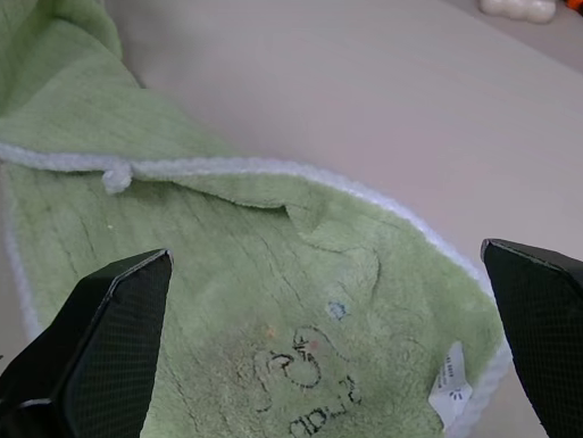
<question>Compare the depth of pixel <160, 168> and pixel <92, 102>. Which is farther?</question>
<answer>pixel <92, 102></answer>
<question>Compare the depth of pixel <554, 374> and pixel <332, 352>. Which is farther?</question>
<answer>pixel <332, 352></answer>
<question>Compare the depth of pixel <121, 386> and pixel <256, 380>. Which is farther?</question>
<answer>pixel <256, 380></answer>
<question>Determine the distance from pixel <288, 172> to pixel <332, 352>.</question>
<answer>about 0.099m</answer>
<question>What's the range from the camera to pixel <288, 172>?</question>
<answer>about 0.250m</answer>
<question>What is the Euclidean distance between pixel <256, 380> and pixel <554, 374>?</question>
<answer>about 0.144m</answer>
